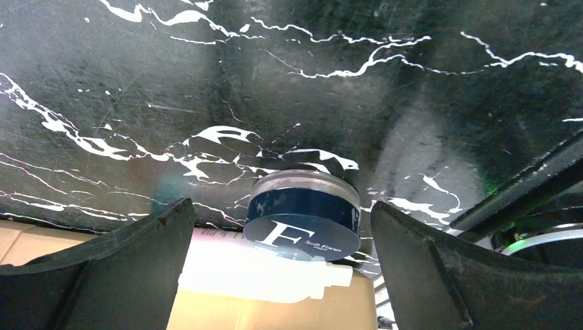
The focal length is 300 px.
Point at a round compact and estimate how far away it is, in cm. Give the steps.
Location: (302, 223)
Edges: (247, 213), (359, 216)
Size in the image = sqrt((359 - 247)**2 + (216 - 213)**2) = 112 px
True size ~ 5.8 cm
Depth = focal length * true size / size in the image = 300 * 5.8 / 112 = 15.5 cm
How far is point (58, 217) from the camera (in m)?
0.251
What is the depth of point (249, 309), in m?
0.218
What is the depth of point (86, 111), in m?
0.136
